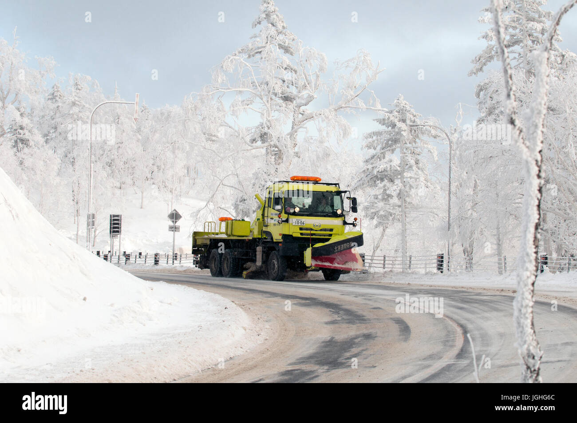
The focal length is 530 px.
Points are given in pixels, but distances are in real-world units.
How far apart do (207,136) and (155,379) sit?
82.1 feet

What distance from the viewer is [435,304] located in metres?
12.1

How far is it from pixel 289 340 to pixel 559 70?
1198 inches

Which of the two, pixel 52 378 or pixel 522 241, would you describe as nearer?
pixel 522 241

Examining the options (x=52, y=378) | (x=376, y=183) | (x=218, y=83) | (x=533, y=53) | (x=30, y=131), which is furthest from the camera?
(x=30, y=131)

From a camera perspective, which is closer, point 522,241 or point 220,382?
point 522,241

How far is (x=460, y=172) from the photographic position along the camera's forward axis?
35469mm

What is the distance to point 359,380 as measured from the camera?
575cm

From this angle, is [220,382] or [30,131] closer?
[220,382]

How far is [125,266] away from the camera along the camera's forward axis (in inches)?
1451

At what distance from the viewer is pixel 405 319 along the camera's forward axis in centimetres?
1020

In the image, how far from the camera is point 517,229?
29.2 meters

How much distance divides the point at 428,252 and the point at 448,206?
21.4 meters

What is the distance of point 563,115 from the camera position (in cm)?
2241

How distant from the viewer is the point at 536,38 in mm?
32375

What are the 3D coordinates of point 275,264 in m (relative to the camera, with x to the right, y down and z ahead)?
(-0.51, 2.06, 20.45)

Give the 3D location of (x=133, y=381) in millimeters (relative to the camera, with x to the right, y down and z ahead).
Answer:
(-1725, 1896, 5875)

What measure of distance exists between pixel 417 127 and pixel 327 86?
31.0 ft

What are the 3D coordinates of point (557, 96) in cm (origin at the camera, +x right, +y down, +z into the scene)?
(1160, -498, 2280)

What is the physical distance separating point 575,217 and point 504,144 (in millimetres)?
4671

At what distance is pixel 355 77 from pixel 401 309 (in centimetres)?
2137

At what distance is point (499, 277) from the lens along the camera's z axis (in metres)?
21.3

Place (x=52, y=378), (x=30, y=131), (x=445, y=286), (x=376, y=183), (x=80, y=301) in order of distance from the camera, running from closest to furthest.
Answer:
(x=52, y=378) < (x=80, y=301) < (x=445, y=286) < (x=376, y=183) < (x=30, y=131)
